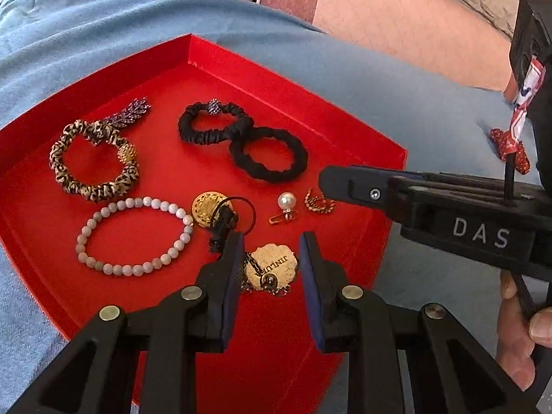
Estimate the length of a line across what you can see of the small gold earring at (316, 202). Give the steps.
Real size: about 2.2 cm
Endpoints: (305, 197), (332, 211)
Size in pixels = sqrt((332 - 305)^2 + (211 - 197)^2) = 30 px
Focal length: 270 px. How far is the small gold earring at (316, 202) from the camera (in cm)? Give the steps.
Distance = focal length * real size / size in pixels = 270 * 2.2 / 30 = 19.8 cm
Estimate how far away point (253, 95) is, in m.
0.25
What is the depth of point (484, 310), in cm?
15.8
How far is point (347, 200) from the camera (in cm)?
14.1
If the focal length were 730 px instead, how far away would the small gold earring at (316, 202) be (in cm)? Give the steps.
Distance = focal length * real size / size in pixels = 730 * 2.2 / 30 = 53.5 cm
